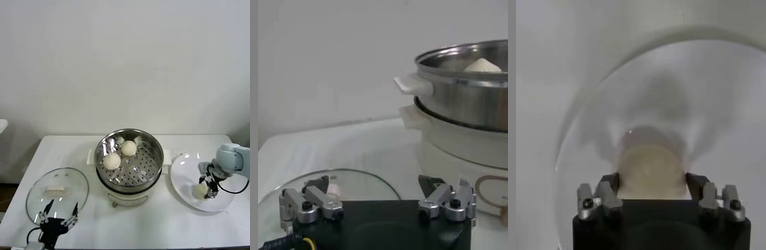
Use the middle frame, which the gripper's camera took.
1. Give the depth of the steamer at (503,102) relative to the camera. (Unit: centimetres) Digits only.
26.5
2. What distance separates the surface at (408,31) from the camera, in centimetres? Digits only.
62.8
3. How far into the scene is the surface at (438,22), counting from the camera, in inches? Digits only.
24.8
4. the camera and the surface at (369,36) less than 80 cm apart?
Yep.
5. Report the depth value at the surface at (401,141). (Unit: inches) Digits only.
22.8
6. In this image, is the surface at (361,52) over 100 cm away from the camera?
Nope.
